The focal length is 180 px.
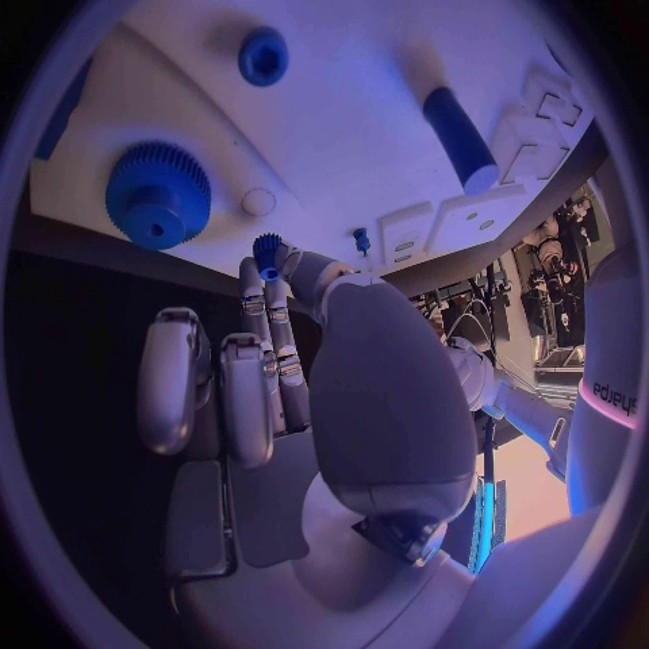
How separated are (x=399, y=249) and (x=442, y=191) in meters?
0.09

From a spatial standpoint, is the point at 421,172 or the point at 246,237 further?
the point at 246,237

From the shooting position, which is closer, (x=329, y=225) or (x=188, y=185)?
(x=188, y=185)

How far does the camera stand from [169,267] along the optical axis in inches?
5.54

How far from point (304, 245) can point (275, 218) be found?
5.0 centimetres

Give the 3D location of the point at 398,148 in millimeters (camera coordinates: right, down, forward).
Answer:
(43, -77, 76)

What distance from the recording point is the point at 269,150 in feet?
0.23

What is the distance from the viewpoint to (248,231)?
0.437ft

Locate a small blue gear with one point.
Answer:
(269, 252)

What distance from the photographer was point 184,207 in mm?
73

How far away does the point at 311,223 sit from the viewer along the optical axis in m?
0.15

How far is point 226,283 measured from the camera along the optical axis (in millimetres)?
208

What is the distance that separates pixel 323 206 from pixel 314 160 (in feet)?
0.16

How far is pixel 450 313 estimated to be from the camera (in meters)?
1.23

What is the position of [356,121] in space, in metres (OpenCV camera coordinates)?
(0.017, -0.073, 0.062)

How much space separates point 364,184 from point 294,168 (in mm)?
55

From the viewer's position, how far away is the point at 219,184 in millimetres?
86

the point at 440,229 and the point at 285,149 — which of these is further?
the point at 440,229
